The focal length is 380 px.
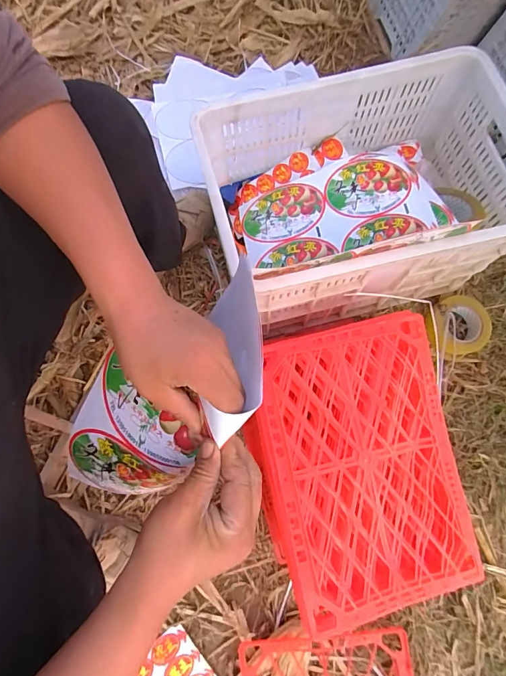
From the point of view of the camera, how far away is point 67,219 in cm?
31.8

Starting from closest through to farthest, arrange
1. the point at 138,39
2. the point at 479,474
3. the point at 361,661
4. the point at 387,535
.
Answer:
the point at 387,535, the point at 361,661, the point at 479,474, the point at 138,39

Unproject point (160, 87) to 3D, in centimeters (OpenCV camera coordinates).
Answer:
(-22.4, -60.5, 89.1)

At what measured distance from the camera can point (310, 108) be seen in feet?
2.19

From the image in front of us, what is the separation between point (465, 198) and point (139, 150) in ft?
2.03

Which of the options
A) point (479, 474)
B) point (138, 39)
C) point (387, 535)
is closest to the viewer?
point (387, 535)

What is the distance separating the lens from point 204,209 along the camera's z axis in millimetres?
838

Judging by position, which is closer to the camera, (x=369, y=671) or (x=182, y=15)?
(x=369, y=671)

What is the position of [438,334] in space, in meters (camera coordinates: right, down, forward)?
(0.392, -0.008, 0.802)

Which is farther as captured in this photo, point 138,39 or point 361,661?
point 138,39

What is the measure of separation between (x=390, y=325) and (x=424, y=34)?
2.561ft

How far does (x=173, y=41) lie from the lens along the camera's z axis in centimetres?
91.6

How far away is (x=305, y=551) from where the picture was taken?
56.3 centimetres

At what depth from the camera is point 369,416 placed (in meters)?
0.62

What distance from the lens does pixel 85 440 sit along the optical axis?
420 mm

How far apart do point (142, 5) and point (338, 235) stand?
80.2 cm

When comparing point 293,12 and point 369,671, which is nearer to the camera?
point 369,671

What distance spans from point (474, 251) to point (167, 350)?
0.58 metres

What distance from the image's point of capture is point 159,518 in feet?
0.98

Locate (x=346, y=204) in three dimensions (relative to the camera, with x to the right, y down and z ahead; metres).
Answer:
(0.175, -0.251, 0.701)

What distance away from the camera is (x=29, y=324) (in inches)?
16.51

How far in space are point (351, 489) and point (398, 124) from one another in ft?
2.32

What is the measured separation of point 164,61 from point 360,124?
0.53 metres
